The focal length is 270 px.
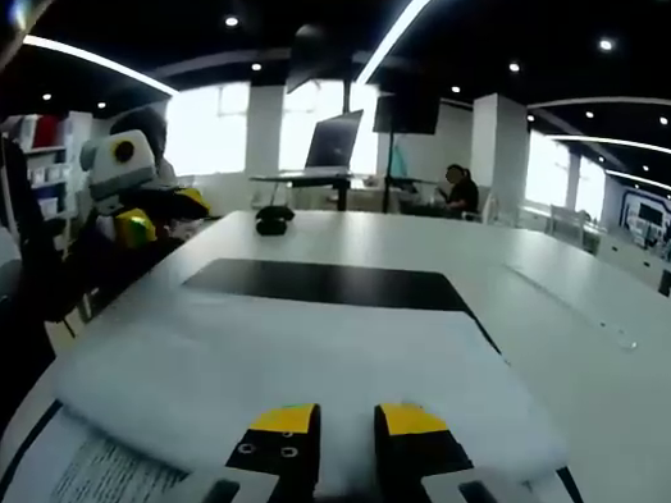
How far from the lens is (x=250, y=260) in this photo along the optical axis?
38.2 cm

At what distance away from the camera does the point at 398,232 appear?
1.983ft

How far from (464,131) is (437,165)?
3.060 ft

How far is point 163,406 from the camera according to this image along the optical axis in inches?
4.66

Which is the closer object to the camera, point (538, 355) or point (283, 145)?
point (538, 355)

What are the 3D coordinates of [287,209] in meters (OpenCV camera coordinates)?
(-0.121, -0.108, 0.674)

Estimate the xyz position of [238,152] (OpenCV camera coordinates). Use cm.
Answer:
(-170.2, -176.6, 436.7)

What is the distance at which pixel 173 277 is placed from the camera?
311mm

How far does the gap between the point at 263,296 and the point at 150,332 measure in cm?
12.2

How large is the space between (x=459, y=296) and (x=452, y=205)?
250.4 cm

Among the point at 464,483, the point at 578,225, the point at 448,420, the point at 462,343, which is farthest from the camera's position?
the point at 578,225

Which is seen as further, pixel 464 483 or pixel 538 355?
pixel 538 355

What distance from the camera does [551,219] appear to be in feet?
7.261

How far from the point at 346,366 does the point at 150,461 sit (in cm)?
14.1

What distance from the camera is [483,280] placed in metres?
0.341

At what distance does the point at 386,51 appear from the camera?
270.6 cm

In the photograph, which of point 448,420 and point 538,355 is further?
point 538,355

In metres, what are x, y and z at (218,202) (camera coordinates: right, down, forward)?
(-2.129, -0.921, 4.581)

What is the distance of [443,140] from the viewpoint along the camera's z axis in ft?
14.369

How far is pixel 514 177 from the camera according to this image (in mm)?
3679

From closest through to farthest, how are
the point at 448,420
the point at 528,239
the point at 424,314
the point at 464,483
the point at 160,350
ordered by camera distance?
the point at 464,483
the point at 448,420
the point at 160,350
the point at 424,314
the point at 528,239

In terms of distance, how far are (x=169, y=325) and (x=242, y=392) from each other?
4.42 inches

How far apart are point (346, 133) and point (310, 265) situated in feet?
2.283
